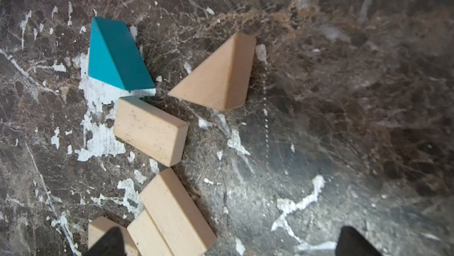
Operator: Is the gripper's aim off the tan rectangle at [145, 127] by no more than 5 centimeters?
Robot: Nope.
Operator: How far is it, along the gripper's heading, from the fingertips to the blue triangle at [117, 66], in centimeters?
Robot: 10.2
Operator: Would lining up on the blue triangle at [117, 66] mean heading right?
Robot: Nope.
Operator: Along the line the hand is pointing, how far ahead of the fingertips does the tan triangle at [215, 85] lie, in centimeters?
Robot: 6.4
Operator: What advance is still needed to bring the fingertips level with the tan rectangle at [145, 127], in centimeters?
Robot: 9.3
